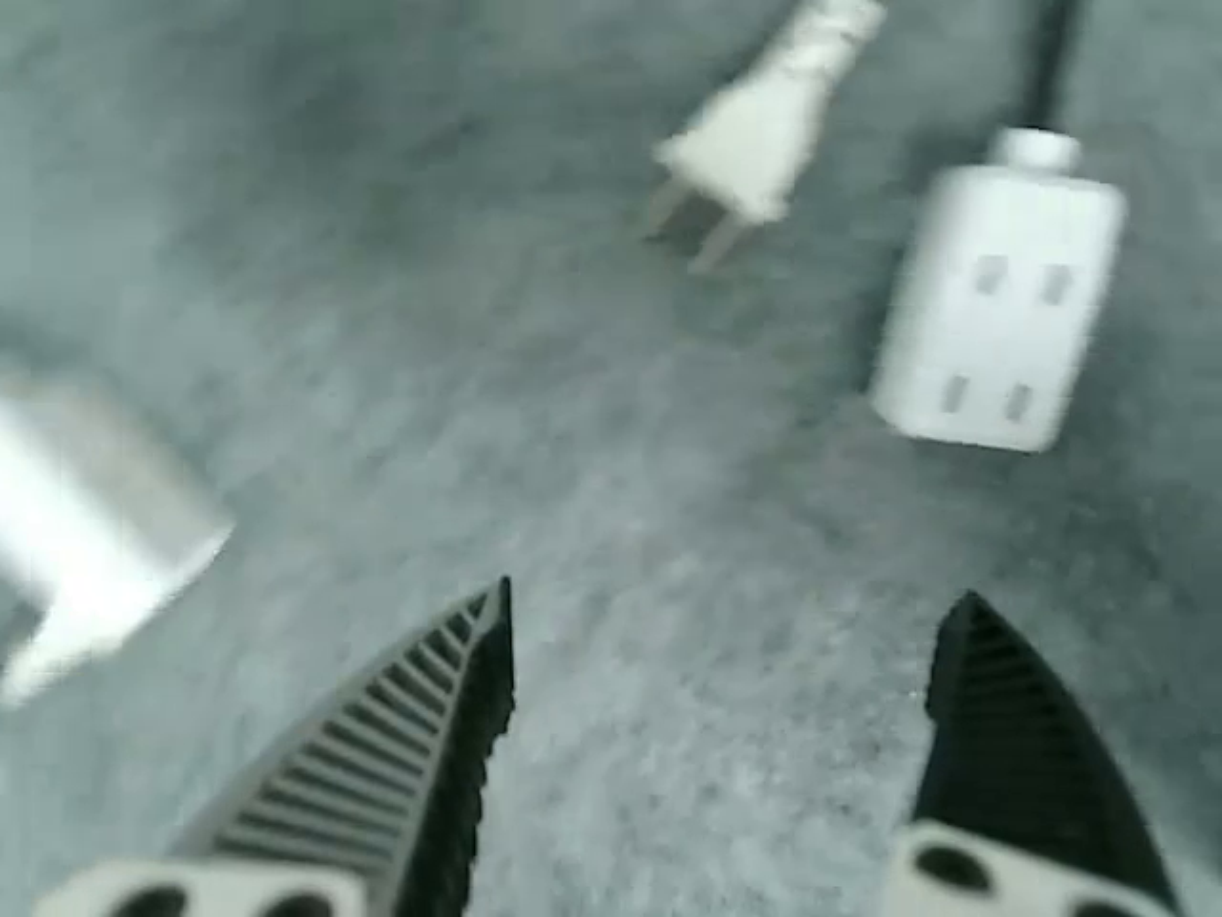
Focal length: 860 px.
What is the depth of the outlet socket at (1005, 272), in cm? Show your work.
Real span ≈ 5.3 cm
Edge pixels: (949, 442), (1052, 132)
Span in the image = √((1052 − 949)² + (442 − 132)²) = 327 px
Distance from the camera = focal length × real span ÷ span in the image = 860 × 5.3 ÷ 327 = 13.9 cm
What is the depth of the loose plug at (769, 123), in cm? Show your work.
Real span ≈ 1.9 cm
Edge pixels: (729, 83), (807, 162)
Span in the image = √((807 − 729)² + (162 − 83)²) = 111 px
Distance from the camera = focal length × real span ÷ span in the image = 860 × 1.9 ÷ 111 = 14.7 cm
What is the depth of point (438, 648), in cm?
11.1
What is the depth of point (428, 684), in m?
0.10
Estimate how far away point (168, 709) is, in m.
0.20
